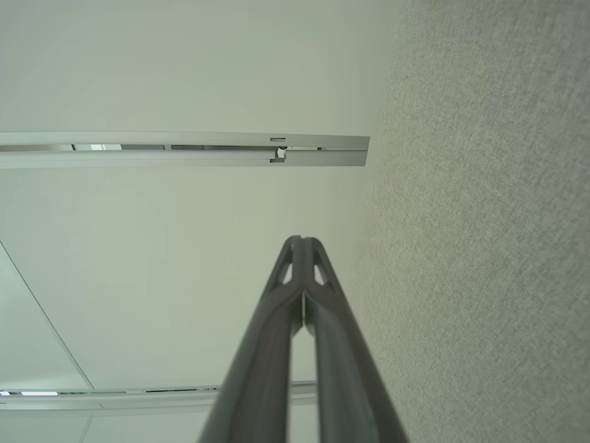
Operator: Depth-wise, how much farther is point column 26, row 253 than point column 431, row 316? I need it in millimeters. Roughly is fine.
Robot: About 401 mm further away.
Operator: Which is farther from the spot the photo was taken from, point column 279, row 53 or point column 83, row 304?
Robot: Point column 83, row 304, it's more distant.
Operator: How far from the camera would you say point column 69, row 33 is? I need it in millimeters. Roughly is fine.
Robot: About 441 mm from the camera.
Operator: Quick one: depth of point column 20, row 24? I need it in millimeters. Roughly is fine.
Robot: Close to 430 mm.
